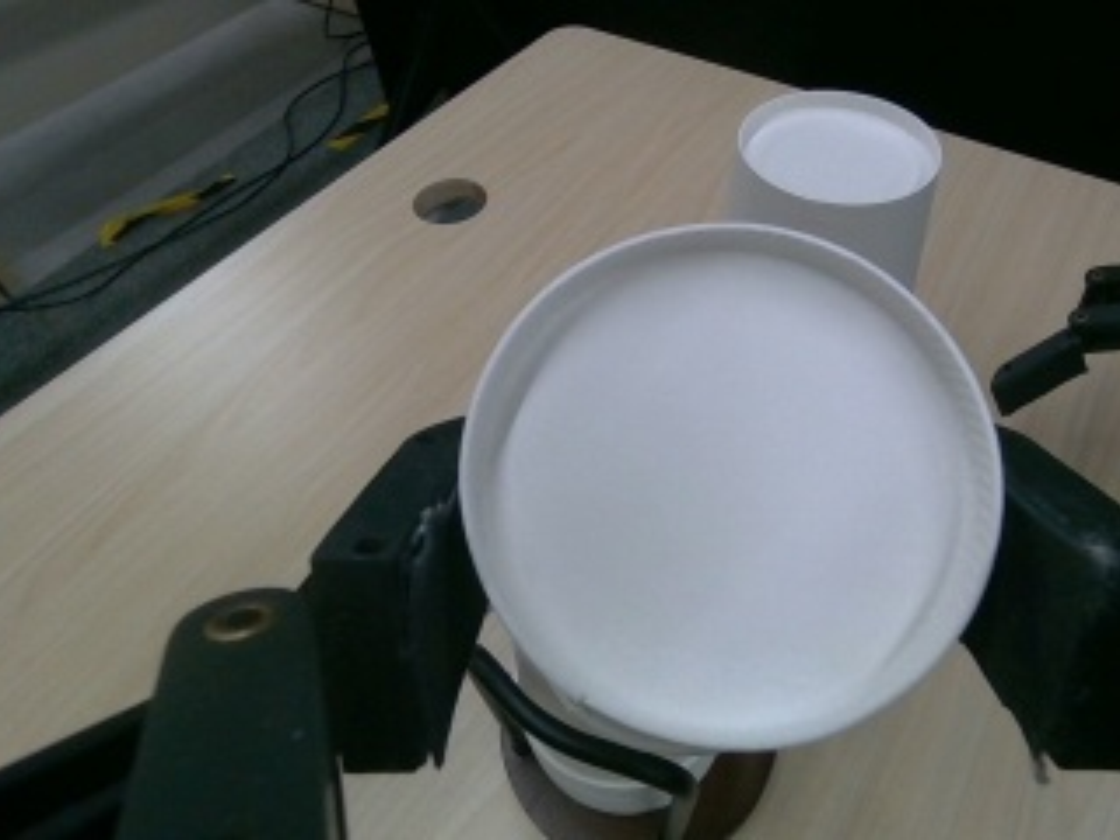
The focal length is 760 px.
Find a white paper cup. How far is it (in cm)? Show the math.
Position in the image: (841, 152)
Edge pixels: (739, 132), (928, 206)
Span in the image = √((928 - 739)² + (206 - 132)²) = 203 px
Actual span ≈ 5.4 cm
Distance from the camera = focal length · actual span / span in the image = 760 · 5.4 / 203 = 20.2 cm
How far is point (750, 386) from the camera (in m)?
0.083
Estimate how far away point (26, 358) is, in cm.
133.8
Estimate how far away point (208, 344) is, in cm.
42.9
